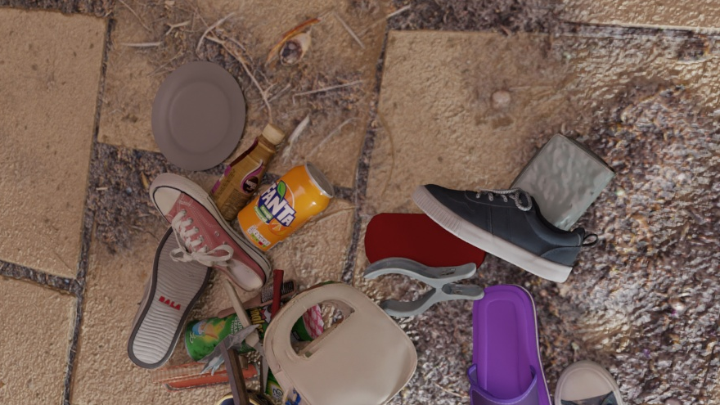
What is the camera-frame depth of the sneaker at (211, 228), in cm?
117.3
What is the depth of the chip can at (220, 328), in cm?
120.4
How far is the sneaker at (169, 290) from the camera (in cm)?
126.0
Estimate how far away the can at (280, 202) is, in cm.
115.6
